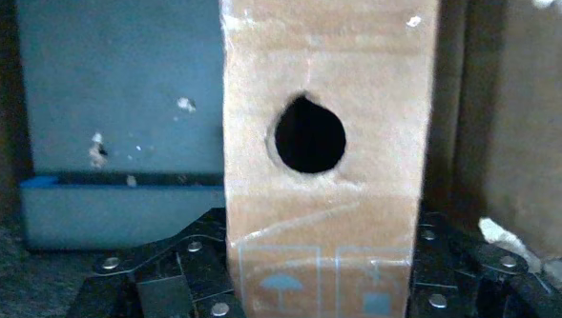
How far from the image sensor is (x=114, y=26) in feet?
0.763

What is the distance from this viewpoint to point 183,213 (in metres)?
0.249

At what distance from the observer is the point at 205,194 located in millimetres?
246

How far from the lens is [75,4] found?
0.757 feet

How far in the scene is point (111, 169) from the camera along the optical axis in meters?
0.250

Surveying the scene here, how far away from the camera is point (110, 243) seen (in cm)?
25.4

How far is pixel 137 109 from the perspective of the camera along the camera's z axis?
0.242m

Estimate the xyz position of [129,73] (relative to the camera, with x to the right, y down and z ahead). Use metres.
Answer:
(-0.084, -0.047, 0.238)

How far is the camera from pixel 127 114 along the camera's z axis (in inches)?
9.55

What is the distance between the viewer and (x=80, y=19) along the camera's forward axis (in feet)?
0.762
